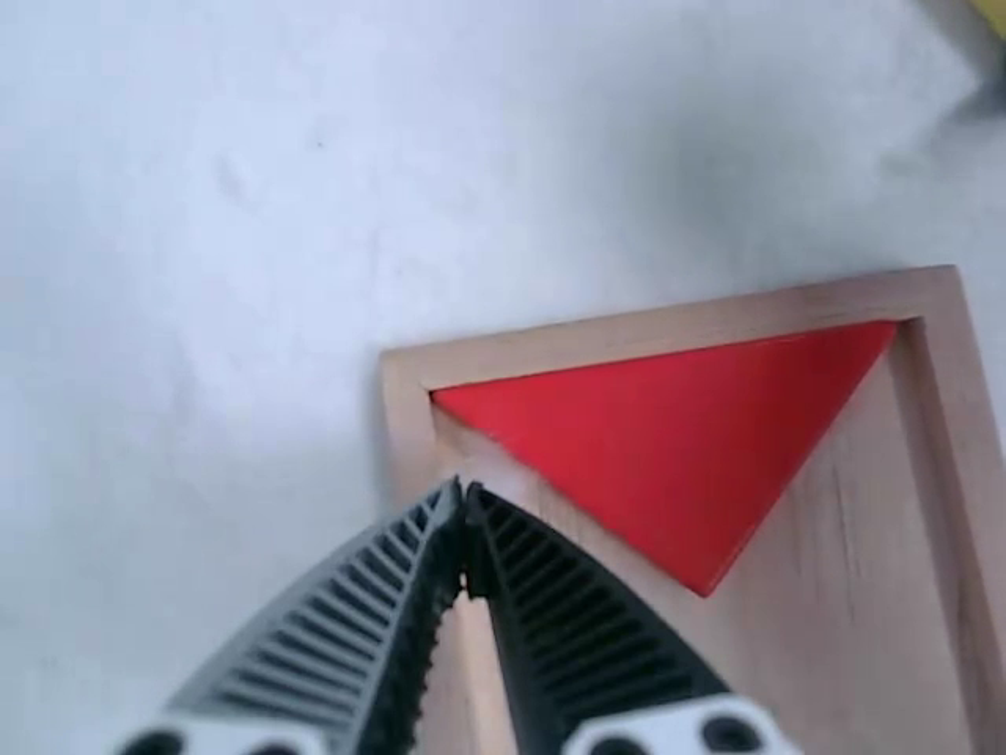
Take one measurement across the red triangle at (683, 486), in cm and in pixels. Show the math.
Physical size ≈ 4.9 cm
Opposite edges: (663, 354), (700, 595)
Size in pixels = √((700 − 663)² + (595 − 354)²) = 244 px
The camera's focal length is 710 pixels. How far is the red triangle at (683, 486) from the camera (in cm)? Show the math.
Depth = focal length × physical size / size in pixels = 710 × 4.9 / 244 = 14.3 cm
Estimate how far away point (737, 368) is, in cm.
14.7
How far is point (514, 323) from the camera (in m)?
0.157
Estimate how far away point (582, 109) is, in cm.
16.3
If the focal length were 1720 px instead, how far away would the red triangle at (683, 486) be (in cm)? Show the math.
Depth = focal length × physical size / size in pixels = 1720 × 4.9 / 244 = 34.5 cm
